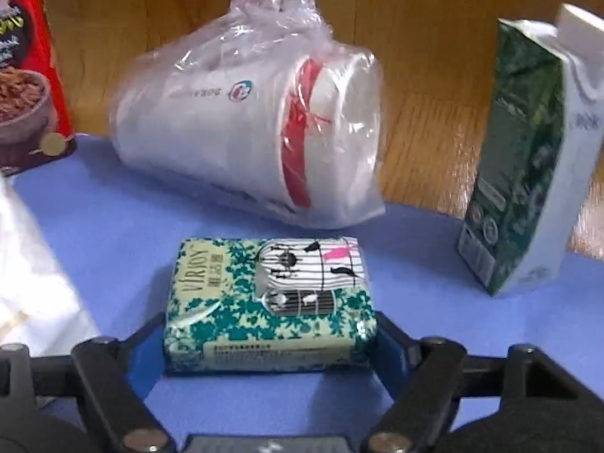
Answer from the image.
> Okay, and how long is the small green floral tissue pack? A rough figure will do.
That's around 6 centimeters.
